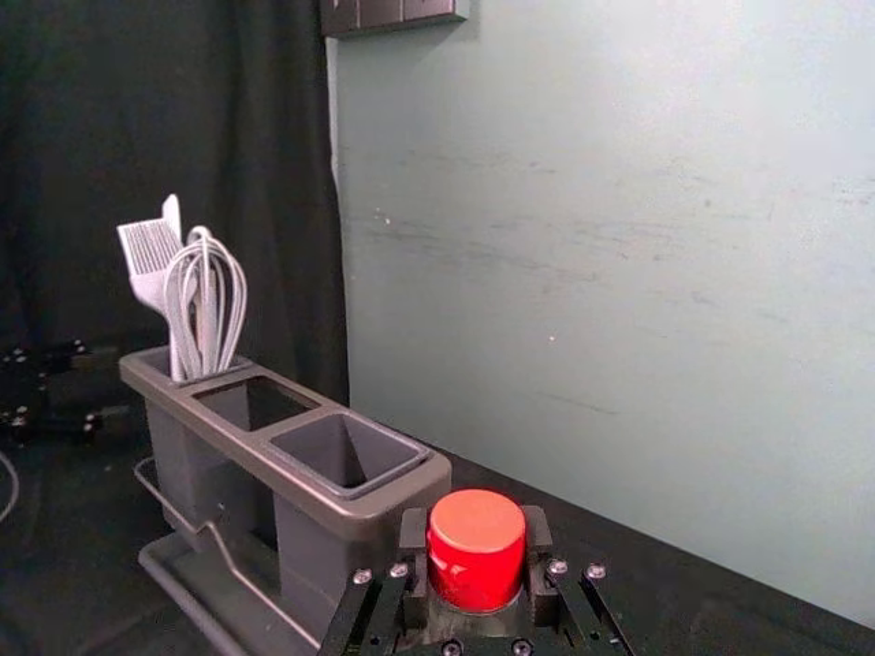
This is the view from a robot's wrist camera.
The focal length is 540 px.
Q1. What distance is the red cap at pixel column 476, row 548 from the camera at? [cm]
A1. around 13.2 centimeters

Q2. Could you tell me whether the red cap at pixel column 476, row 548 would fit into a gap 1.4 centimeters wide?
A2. no

